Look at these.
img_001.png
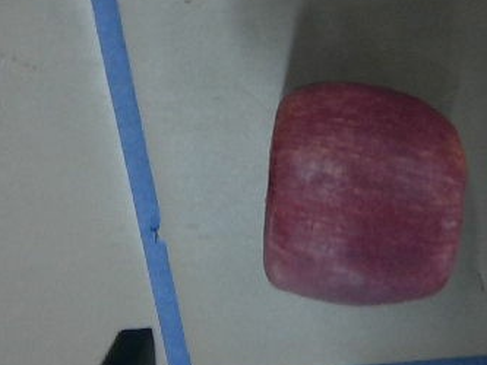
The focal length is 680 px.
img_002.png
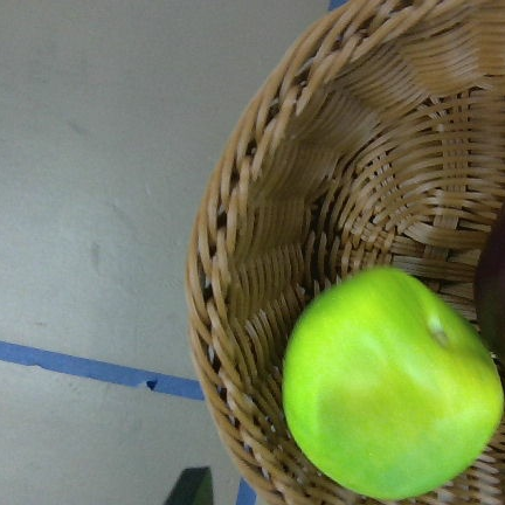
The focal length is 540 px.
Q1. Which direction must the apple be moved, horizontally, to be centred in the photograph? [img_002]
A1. left

